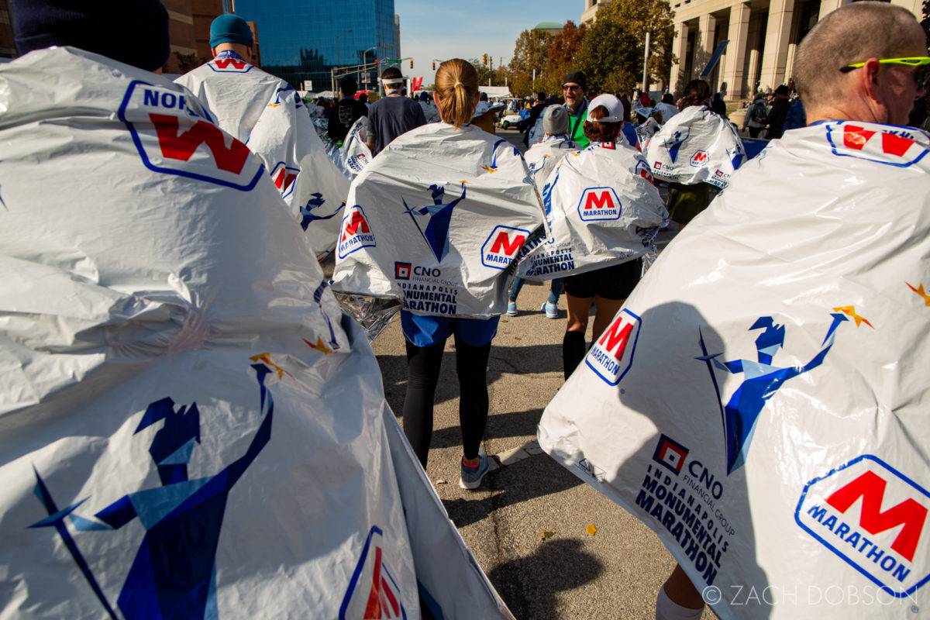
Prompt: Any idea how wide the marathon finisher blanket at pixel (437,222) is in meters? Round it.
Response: 0.8m.

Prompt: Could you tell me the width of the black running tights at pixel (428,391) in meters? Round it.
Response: 0.3m.

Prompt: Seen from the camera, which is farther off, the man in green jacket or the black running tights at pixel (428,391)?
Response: The man in green jacket.

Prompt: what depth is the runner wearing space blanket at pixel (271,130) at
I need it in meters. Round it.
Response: 2.8m.

